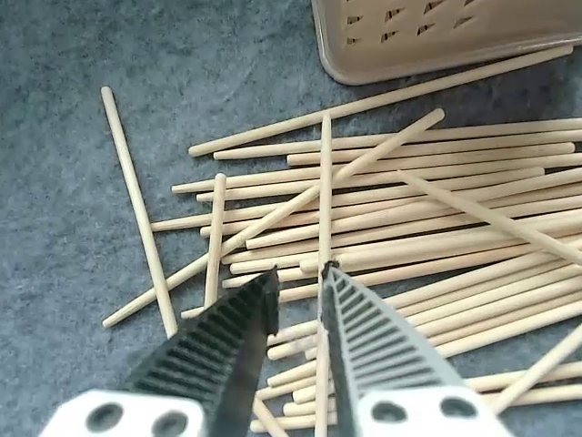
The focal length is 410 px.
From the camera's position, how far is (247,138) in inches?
8.35

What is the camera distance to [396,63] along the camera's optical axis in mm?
200

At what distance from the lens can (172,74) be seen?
229mm

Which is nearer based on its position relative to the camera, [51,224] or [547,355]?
[547,355]

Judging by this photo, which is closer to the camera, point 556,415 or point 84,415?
point 84,415

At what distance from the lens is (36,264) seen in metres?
0.220

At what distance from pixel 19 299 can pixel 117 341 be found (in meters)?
0.061

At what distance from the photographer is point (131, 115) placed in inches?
8.97

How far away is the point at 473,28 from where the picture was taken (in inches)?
7.12

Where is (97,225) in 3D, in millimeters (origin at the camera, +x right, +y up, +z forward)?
(-102, -4, 219)

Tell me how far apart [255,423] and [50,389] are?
10.7 centimetres

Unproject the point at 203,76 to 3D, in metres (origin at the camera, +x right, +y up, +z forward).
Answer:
(-0.048, 0.077, 0.226)

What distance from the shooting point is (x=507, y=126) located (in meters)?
0.196

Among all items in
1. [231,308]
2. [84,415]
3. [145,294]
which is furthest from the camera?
[145,294]

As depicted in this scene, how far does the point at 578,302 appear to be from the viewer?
0.178 meters

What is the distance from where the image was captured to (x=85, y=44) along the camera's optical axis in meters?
0.239

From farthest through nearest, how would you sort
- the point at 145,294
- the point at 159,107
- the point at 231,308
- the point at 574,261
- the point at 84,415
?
the point at 159,107 > the point at 145,294 > the point at 574,261 > the point at 231,308 > the point at 84,415

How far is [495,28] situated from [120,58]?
195mm

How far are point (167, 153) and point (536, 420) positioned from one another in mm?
215

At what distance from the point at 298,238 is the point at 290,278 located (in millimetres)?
20

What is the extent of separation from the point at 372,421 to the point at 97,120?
219 millimetres

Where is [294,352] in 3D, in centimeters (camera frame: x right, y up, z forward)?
(0.2, -6.3, 19.2)

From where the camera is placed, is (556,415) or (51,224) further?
(51,224)
